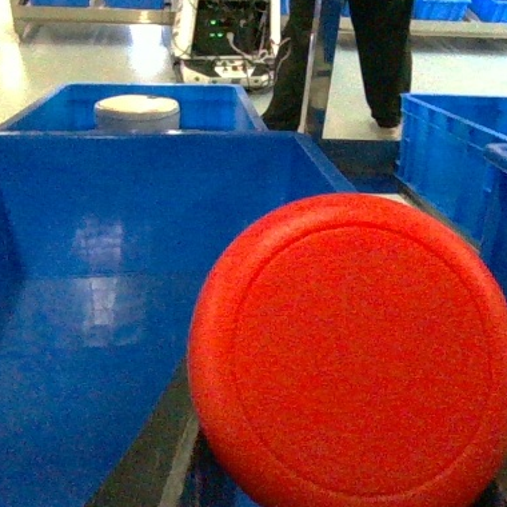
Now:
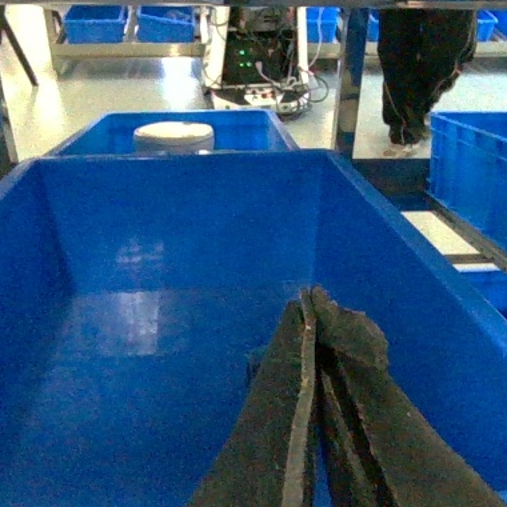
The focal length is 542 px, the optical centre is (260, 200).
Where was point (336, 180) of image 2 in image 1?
[304, 164]
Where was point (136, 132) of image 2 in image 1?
[97, 105]
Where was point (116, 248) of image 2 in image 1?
[71, 231]
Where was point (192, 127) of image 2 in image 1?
[157, 101]
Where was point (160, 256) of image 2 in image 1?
[118, 240]
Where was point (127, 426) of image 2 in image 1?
[76, 424]
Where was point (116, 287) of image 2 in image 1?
[71, 272]
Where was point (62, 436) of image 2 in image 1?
[4, 436]
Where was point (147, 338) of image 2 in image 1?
[101, 328]
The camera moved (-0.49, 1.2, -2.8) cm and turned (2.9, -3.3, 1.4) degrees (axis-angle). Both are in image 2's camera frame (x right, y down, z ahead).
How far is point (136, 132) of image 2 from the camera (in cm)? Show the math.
Match in image 1: (97, 105)
Lens distortion: small
Corrected for the turn = (97, 105) rotated by (-2.9, 3.3, -1.4) degrees = (130, 138)
Disparity in x = 130 - 136 = -6 px, too small to triangulate
Depth by eye ≈ 93.8 cm
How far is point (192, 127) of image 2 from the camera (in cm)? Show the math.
Match in image 1: (157, 101)
Lens distortion: small
Corrected for the turn = (157, 101) rotated by (-2.9, 3.3, -1.4) degrees = (188, 132)
Disparity in y = 132 - 127 = 5 px, too small to triangulate
Depth by eye ≈ 97.2 cm
